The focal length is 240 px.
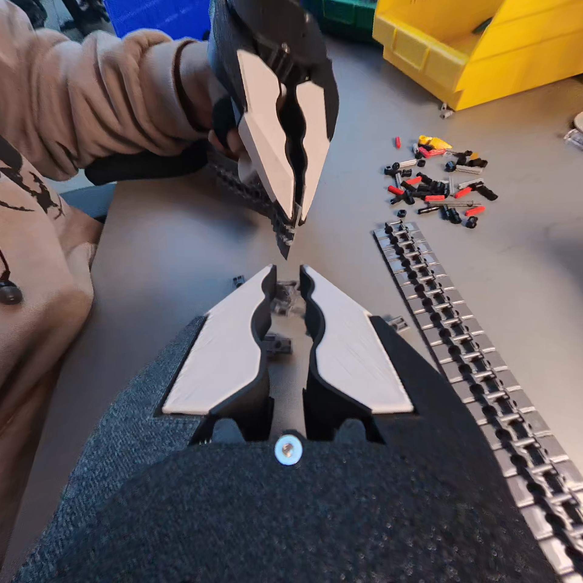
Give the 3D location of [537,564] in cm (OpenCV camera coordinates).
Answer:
(4.1, 4.6, 4.1)

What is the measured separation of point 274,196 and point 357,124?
239 mm

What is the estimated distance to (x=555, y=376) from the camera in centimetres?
15.0

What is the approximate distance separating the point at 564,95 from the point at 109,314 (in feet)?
1.79

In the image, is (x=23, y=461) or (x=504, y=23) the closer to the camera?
(x=23, y=461)

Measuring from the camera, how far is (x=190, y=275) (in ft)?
0.73

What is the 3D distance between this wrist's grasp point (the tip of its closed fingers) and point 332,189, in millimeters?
144

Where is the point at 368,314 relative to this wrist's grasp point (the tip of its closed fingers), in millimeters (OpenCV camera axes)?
(30, 24, -56)

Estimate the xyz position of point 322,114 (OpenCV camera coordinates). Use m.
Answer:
(0.021, -0.122, 0.169)

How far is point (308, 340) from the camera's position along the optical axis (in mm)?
180

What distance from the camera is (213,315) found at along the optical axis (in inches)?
3.74

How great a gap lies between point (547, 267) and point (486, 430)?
13.6 cm

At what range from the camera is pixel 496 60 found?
25.3 cm

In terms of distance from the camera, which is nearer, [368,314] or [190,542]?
[190,542]

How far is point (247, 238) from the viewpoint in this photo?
0.773ft

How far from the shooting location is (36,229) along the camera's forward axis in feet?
0.65

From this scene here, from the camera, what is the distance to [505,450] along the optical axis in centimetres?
13.4

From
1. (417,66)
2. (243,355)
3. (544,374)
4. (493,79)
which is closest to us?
(243,355)

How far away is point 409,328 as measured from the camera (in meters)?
0.17

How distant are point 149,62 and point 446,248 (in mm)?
307

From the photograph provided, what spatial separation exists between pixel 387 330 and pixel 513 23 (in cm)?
34.2

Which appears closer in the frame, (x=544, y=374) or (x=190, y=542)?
(x=190, y=542)

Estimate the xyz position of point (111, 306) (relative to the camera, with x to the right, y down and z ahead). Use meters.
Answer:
(-0.158, 0.013, 0.215)

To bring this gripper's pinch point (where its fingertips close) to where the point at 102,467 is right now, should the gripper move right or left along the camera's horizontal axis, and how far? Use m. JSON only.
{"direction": "left", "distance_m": 0.040}

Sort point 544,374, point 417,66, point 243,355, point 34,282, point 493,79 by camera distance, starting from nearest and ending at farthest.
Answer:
point 243,355, point 544,374, point 34,282, point 493,79, point 417,66

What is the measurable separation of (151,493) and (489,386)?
0.18 m

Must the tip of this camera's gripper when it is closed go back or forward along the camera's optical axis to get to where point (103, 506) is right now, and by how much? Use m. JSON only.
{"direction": "back", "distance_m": 0.106}
